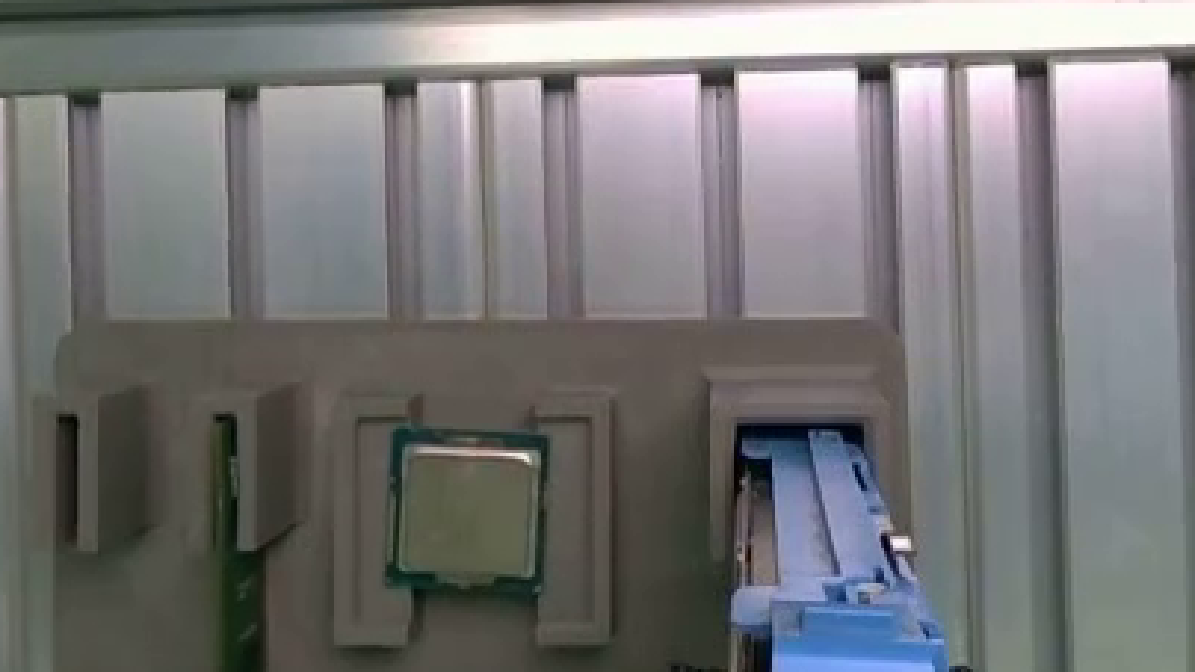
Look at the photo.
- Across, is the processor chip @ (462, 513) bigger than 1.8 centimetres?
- yes
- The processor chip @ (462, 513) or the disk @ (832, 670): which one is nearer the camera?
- the disk
